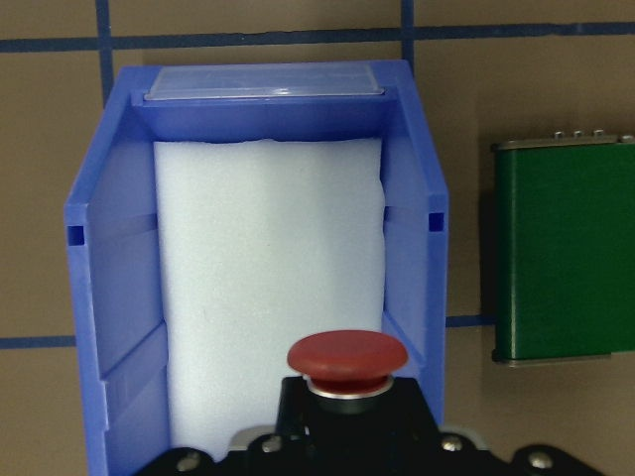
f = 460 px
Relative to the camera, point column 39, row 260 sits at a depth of 14.8 in.
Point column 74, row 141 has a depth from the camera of 14.4 in.
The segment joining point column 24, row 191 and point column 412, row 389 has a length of 14.3 in.
